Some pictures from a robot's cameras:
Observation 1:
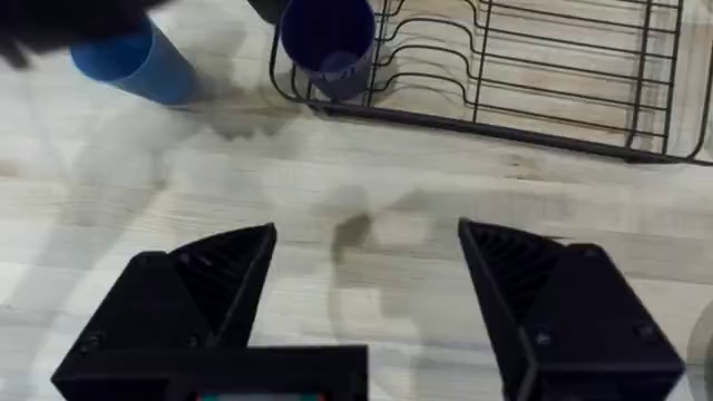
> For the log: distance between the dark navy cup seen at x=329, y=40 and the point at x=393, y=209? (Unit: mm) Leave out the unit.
182
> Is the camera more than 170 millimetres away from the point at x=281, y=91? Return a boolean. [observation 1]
true
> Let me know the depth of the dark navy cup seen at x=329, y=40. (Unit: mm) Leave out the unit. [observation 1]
399
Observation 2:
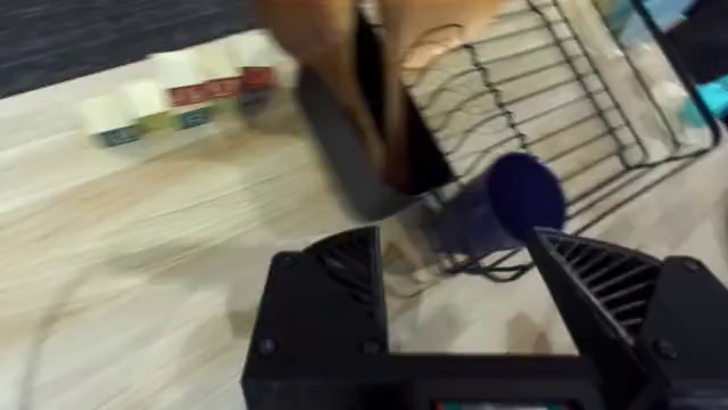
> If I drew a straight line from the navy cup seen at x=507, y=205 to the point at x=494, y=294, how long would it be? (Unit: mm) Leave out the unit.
106
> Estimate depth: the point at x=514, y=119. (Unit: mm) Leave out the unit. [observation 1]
429
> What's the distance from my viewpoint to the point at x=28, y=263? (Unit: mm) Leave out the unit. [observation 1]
440
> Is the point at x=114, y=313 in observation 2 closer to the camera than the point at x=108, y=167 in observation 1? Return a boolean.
true
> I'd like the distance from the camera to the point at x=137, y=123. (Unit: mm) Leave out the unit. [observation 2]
335
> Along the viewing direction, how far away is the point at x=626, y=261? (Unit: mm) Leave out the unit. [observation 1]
416
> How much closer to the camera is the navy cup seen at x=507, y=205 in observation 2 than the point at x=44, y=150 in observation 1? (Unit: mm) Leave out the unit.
71
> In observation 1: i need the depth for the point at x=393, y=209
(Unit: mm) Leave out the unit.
428
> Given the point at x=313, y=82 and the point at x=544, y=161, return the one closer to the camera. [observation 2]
point at x=313, y=82
